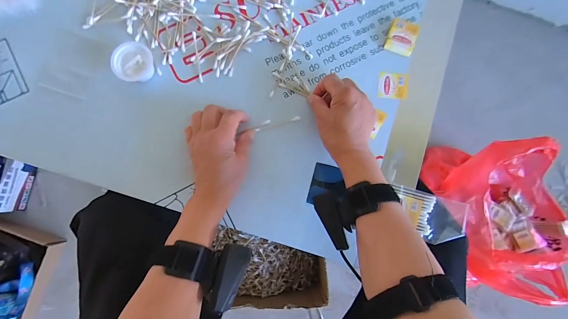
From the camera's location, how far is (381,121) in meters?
0.39

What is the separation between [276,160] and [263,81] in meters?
0.12

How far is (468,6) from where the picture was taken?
944 millimetres

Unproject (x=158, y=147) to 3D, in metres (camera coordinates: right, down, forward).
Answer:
(-0.180, -0.017, 0.383)

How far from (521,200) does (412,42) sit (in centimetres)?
61.8

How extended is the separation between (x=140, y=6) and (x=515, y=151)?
2.604ft

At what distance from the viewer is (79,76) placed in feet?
1.23

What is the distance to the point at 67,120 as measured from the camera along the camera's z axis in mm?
377

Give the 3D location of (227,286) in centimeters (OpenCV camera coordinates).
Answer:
(-6.1, 13.7, 28.8)

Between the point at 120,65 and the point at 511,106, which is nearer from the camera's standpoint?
the point at 120,65

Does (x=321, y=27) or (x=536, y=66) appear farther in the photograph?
(x=536, y=66)

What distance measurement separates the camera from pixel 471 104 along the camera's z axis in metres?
1.02

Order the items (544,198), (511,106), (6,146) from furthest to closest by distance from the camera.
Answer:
(511,106) > (544,198) > (6,146)

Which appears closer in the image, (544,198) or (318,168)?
(318,168)

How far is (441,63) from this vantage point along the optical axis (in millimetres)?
402

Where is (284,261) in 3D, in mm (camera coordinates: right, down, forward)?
(2, 276, 723)

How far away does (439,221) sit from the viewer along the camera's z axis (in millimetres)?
372

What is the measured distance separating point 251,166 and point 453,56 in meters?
1.03

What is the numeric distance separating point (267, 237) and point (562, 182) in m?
1.06

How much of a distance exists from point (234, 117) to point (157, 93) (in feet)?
0.44

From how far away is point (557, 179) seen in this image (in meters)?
0.87

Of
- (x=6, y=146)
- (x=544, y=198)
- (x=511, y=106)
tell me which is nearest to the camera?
(x=6, y=146)

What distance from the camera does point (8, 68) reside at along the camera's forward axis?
1.245 ft
